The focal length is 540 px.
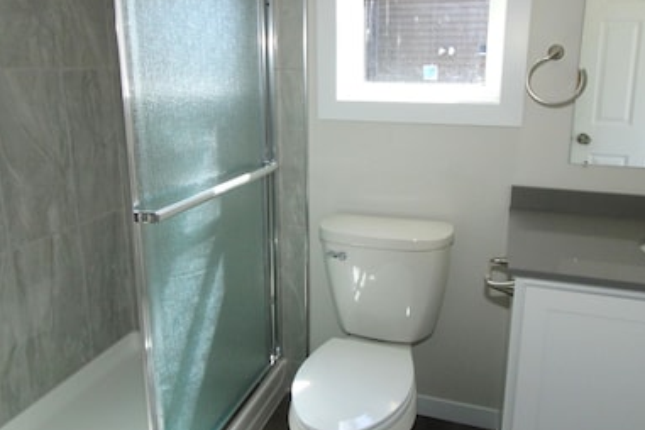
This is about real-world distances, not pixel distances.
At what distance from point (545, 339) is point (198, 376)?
103 cm

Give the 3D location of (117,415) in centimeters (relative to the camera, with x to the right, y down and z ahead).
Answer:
(-80, 78, 218)

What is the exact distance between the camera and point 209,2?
161cm

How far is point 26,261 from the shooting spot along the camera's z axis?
2.00m

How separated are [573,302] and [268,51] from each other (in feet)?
4.34

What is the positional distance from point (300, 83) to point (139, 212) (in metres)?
0.90

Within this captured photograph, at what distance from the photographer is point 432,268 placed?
1.75 meters

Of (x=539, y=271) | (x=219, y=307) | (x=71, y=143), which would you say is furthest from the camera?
(x=71, y=143)

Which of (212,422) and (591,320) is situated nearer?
(591,320)

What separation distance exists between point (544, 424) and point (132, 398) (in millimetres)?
1609

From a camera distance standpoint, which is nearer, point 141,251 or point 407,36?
point 141,251

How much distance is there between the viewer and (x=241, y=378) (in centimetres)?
203

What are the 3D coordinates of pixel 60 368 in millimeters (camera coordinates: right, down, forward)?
(-1036, 603, 2209)

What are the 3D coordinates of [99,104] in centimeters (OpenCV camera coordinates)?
(-93, -46, 227)

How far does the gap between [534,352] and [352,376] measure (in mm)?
515

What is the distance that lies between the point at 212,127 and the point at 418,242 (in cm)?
74

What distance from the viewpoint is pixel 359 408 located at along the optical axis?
4.85 feet

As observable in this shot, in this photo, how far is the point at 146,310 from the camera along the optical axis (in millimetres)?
1398

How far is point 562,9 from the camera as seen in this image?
165cm

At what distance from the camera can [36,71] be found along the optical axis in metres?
1.96

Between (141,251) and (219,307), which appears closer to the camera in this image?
(141,251)

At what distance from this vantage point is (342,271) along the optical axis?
183cm

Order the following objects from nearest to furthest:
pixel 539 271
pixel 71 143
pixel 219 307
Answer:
pixel 539 271 < pixel 219 307 < pixel 71 143
